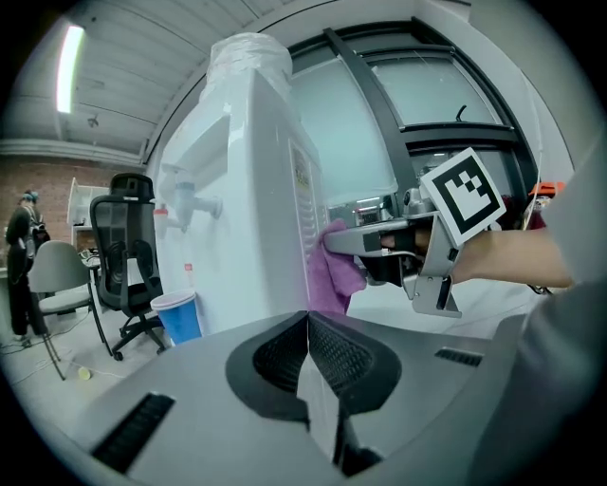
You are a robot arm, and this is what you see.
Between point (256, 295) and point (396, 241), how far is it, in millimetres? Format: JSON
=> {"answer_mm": 138}
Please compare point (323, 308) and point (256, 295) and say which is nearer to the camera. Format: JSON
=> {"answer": "point (256, 295)"}
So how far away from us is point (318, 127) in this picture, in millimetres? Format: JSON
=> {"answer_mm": 759}
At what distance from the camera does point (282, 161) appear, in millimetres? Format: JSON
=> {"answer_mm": 158}
